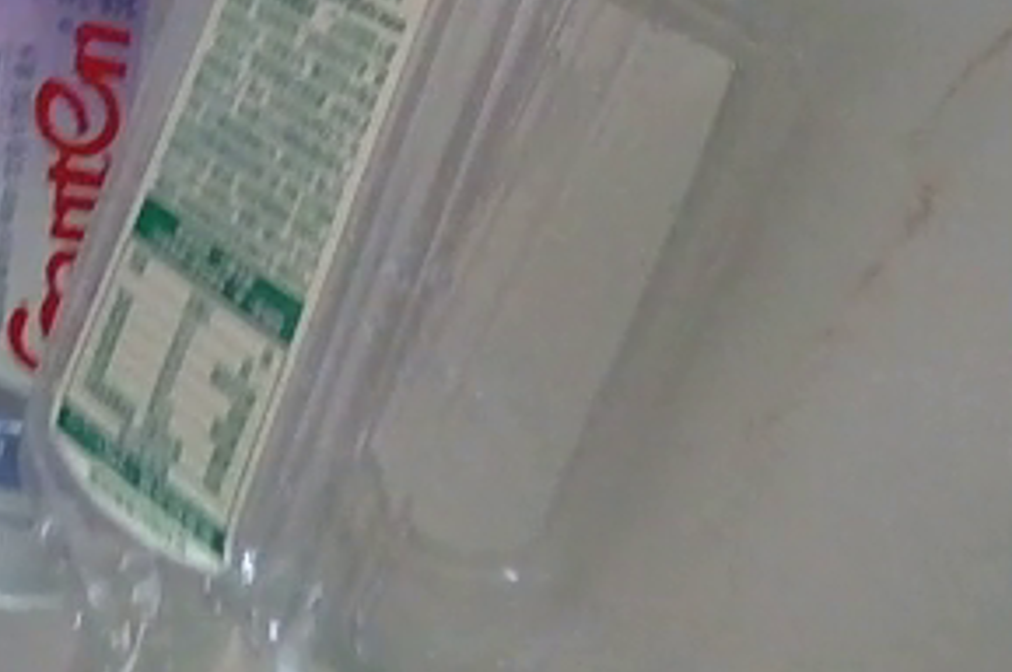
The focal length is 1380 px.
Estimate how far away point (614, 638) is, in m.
0.187
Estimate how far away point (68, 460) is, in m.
0.162
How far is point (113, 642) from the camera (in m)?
0.171
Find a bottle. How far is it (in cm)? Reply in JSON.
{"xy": [341, 404], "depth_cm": 14.3}
